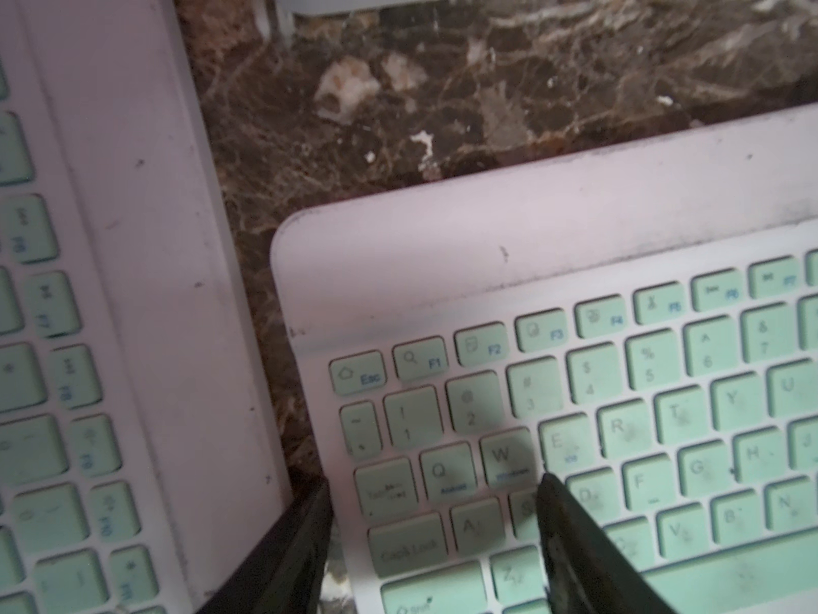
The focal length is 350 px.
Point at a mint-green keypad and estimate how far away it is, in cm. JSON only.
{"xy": [46, 512], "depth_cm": 8.3}
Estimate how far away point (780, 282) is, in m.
0.096
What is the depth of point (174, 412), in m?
0.085
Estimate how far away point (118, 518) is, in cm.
8.5
